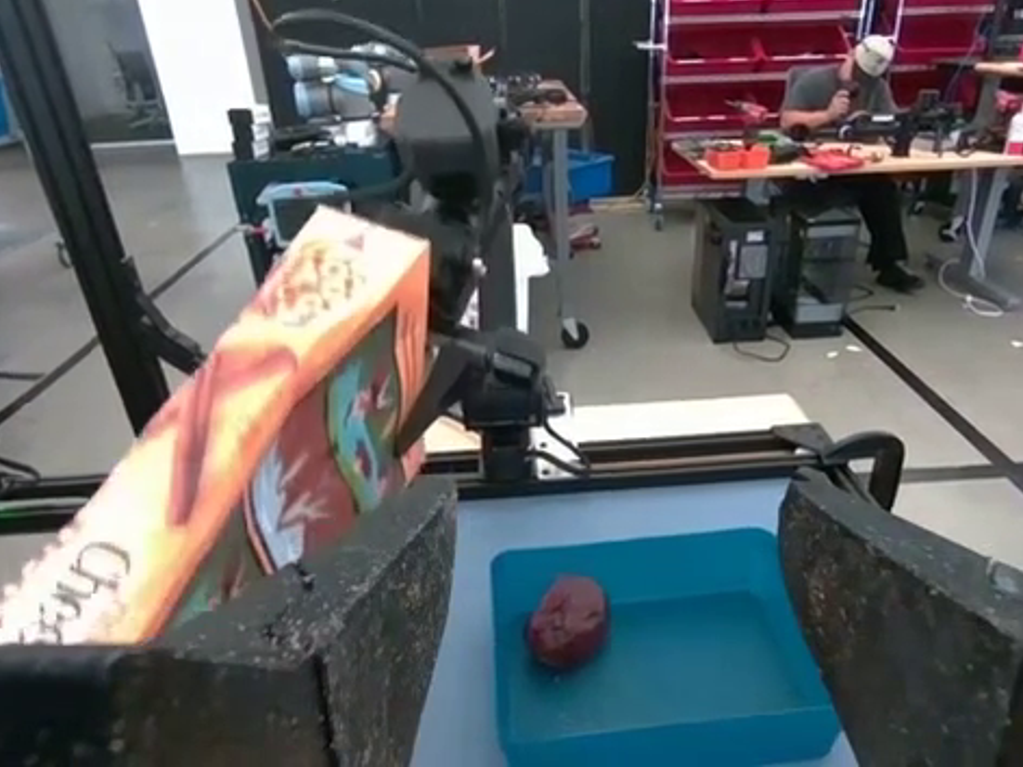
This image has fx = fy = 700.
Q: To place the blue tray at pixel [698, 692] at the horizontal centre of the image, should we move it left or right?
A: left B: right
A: A
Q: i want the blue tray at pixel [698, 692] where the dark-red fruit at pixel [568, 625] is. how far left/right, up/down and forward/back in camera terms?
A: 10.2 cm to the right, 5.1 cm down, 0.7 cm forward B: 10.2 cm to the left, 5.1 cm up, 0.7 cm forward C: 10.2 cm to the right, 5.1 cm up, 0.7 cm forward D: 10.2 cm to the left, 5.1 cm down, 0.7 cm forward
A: B
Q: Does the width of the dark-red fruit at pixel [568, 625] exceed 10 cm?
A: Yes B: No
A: B
